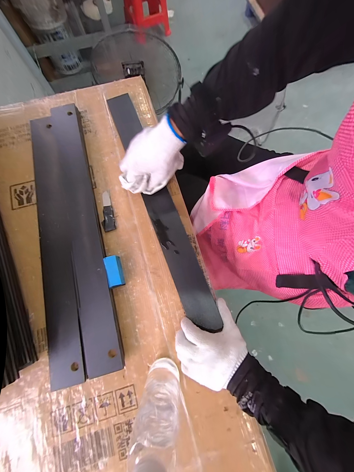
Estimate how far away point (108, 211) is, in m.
0.371
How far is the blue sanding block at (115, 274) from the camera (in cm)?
33.1
